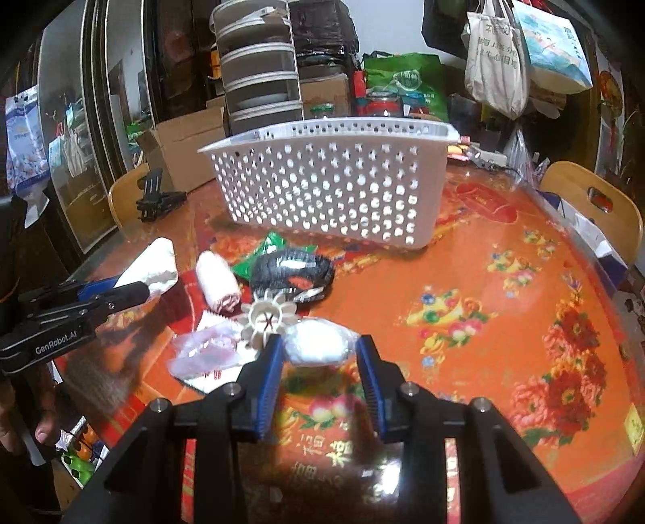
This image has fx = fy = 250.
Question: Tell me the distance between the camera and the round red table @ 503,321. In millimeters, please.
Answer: 171 mm

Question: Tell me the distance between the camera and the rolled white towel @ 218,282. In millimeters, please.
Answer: 208 mm

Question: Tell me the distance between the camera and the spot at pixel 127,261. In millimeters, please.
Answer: 321 mm

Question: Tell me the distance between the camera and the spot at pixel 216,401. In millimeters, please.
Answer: 68 mm

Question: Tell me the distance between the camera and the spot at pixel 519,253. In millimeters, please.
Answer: 239 mm

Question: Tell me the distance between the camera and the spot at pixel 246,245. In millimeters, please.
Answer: 303 mm

